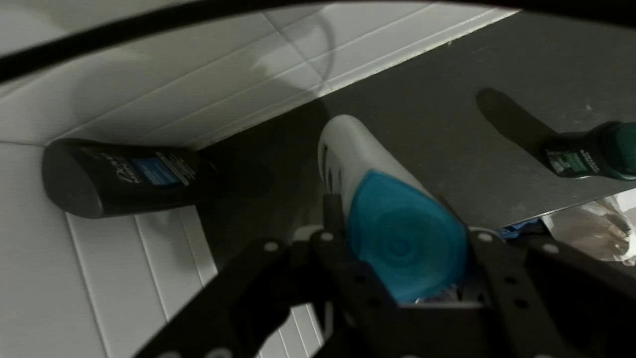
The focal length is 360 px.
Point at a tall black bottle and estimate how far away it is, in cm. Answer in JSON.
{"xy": [134, 174], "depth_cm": 34.8}
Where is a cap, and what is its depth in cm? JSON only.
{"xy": [402, 243], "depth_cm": 13.4}
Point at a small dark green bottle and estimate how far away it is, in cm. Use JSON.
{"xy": [581, 154], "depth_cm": 30.1}
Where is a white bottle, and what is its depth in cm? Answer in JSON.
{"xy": [360, 149], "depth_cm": 19.0}
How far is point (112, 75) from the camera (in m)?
0.247
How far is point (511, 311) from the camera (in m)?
0.084
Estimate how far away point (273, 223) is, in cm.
47.1
